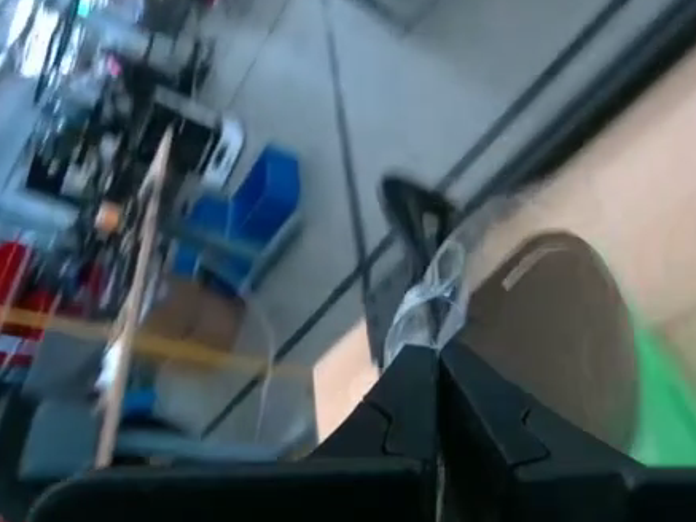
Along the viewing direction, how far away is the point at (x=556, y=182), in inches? 11.3 in
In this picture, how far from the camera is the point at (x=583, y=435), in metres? 0.064 m
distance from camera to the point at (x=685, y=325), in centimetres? 20.8 cm
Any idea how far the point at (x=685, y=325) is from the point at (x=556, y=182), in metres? 0.110 m
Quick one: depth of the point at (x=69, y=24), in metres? 2.991 m
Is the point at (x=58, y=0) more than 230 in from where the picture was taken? Nope
